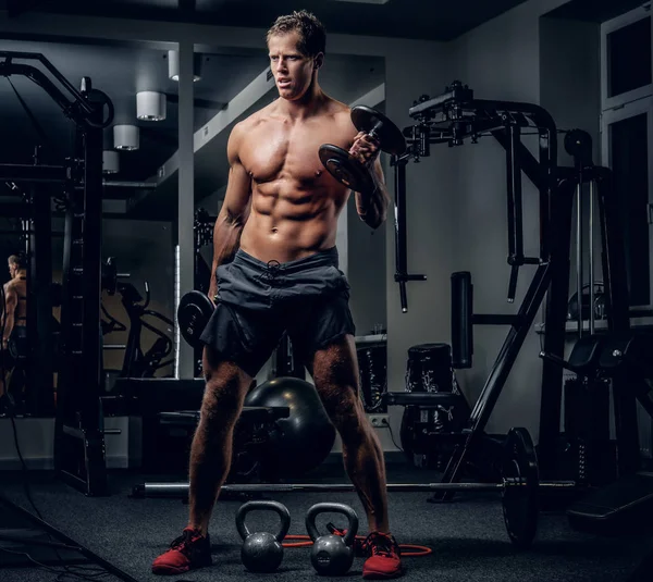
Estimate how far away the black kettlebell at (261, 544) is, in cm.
276.0
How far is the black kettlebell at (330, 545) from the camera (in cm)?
271.9
